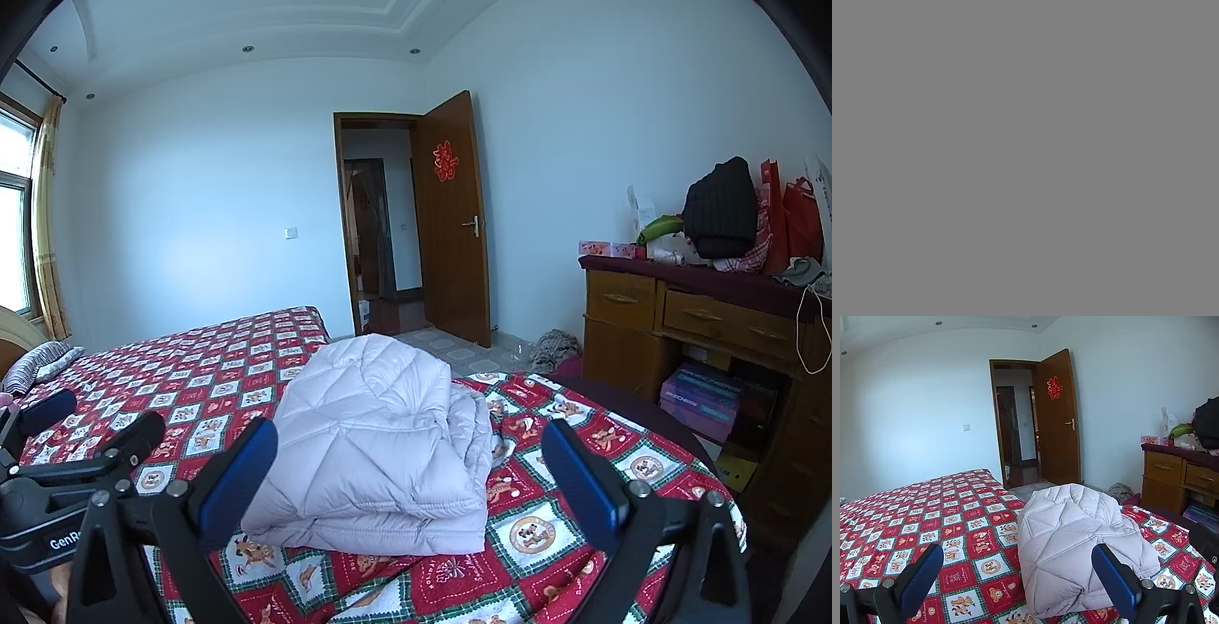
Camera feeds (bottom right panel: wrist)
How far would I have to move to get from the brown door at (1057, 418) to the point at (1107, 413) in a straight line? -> 0.85 meters
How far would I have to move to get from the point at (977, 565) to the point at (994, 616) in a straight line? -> 0.17 meters
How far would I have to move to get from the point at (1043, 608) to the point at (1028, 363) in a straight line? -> 3.10 meters
